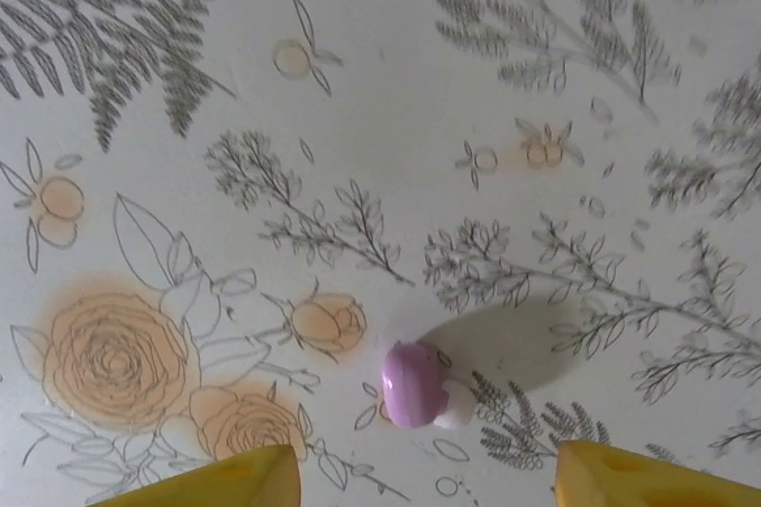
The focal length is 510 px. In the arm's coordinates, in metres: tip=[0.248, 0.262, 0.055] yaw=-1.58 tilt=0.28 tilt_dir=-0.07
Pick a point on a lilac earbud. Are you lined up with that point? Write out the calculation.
Lilac earbud: pixel (420, 397)
Spot straight below the gripper: (424, 394)
Error right in the image ≈ -0.001 m
Error up in the image ≈ -0.001 m
Image right, in the arm's axes = (cos(yaw), sin(yaw)) = (cos(-1.58), sin(-1.58)) = (-0.009, -1.000)
Image up, in the arm's axes = (-sin(yaw), cos(yaw)) = (1.000, -0.009)
Move = error right × image right + error up × image up = -0.001 × (-0.009, -1.000) + (-0.001) × (1.000, -0.009) = (-0.001, 0.001) m
Target = tip + move = (0.248, 0.262) + (-0.001, 0.001) = (0.247, 0.263) m
Distance to move = √((-0.001)² + 0.001²) = 0.001 m
Lined up (within 0.02 m)? 0.001 < 0.02, so yes
